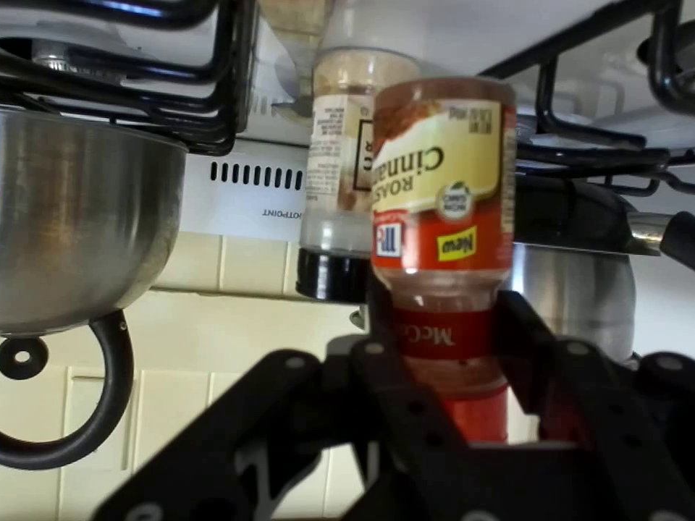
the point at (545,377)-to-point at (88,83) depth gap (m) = 0.095
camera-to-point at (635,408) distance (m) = 0.097
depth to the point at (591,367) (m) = 0.117
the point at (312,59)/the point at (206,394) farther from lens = point at (206,394)
